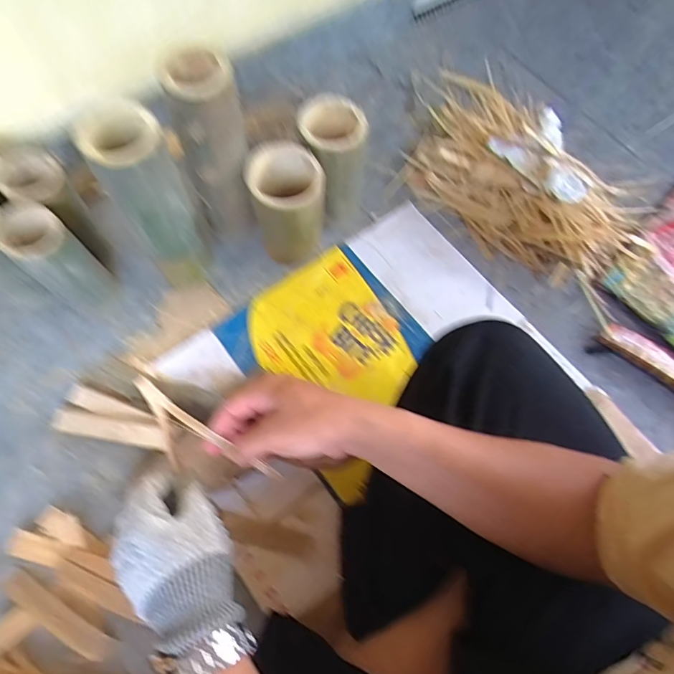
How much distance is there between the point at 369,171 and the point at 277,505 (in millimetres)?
582

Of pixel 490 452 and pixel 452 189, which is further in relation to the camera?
pixel 452 189

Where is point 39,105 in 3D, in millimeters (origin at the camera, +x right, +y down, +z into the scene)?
(-432, -336, 650)

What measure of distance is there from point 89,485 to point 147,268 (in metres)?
0.33

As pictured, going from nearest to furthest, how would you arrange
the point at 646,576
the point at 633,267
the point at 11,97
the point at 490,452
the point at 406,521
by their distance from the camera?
1. the point at 646,576
2. the point at 490,452
3. the point at 406,521
4. the point at 11,97
5. the point at 633,267

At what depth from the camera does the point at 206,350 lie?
25.84 inches

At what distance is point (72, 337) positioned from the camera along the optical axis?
0.67m

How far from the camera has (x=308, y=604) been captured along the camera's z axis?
538 millimetres

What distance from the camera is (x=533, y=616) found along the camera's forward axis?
0.41 meters

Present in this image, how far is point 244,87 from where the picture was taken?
81.6cm

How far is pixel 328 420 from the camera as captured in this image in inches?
14.97

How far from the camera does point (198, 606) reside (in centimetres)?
32.9

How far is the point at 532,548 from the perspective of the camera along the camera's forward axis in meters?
0.38

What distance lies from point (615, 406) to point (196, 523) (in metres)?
0.59

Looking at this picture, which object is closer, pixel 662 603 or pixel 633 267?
pixel 662 603

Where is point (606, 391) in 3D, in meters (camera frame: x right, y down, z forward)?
(0.394, 0.080, 0.656)

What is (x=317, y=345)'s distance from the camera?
67.1 cm

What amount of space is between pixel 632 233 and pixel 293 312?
565mm

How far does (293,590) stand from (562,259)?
0.62m

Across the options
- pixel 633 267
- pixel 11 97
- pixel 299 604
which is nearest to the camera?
pixel 299 604

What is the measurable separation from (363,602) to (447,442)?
0.727 feet

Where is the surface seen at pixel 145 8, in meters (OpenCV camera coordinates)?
(-0.270, -0.465, 0.634)

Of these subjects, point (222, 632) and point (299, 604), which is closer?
point (222, 632)
